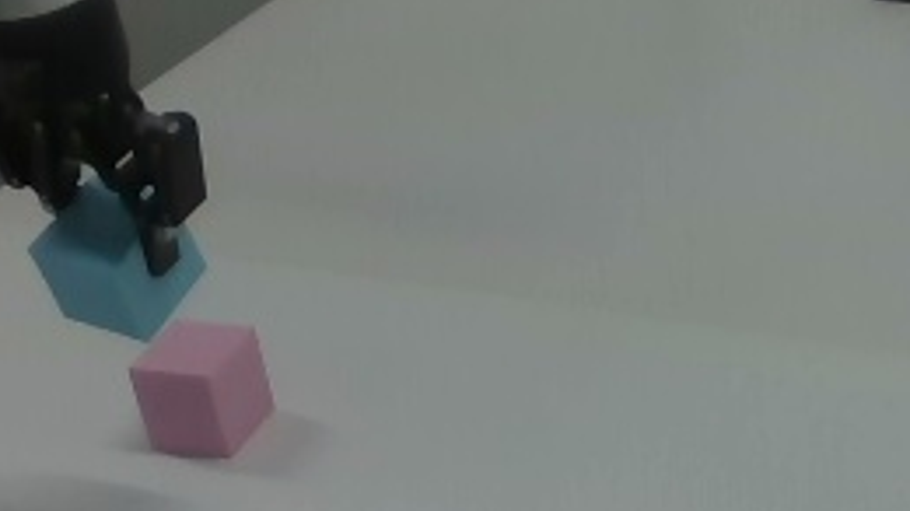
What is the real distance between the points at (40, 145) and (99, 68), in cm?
7.5
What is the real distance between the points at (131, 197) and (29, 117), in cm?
6.9
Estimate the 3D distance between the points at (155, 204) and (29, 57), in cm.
10.7
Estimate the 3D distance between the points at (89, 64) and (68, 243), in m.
0.15
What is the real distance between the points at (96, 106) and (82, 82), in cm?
2.3
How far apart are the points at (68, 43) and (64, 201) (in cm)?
13.7
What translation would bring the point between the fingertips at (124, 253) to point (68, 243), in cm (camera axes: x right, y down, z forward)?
-3.2, -0.6, -0.1
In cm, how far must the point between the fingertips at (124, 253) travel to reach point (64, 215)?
3.9
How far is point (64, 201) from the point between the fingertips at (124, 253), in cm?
4.4
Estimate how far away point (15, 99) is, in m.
1.10
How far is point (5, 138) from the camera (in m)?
1.17
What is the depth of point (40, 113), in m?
1.14
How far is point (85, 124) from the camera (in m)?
1.12
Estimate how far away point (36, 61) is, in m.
1.08
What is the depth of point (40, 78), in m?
1.08
